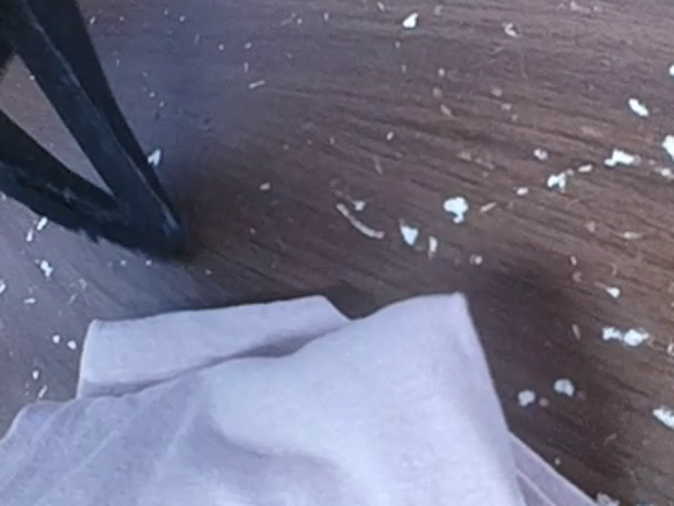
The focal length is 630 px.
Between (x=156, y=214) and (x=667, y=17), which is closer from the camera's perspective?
(x=667, y=17)

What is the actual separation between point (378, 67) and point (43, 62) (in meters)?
0.07

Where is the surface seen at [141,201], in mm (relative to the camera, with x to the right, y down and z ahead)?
(-42, -11, 131)

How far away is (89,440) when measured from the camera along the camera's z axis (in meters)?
0.10

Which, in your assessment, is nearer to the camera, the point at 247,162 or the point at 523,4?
the point at 523,4

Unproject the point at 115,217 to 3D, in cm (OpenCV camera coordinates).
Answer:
(-5.1, -0.8, 13.8)

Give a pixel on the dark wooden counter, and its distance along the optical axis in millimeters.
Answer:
(550,54), 105 millimeters

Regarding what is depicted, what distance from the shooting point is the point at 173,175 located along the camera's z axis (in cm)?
14.9

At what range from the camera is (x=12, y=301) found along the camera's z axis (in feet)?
0.58

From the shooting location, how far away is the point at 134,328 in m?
0.13

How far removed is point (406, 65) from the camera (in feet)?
0.40

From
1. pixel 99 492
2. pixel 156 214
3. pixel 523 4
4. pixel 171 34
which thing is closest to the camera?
pixel 99 492

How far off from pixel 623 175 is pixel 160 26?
13.3cm

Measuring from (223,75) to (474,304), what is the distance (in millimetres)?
86

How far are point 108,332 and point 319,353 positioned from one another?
0.07 meters

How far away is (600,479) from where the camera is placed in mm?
84

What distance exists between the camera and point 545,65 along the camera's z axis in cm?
10.5

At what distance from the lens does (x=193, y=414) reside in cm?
9.5
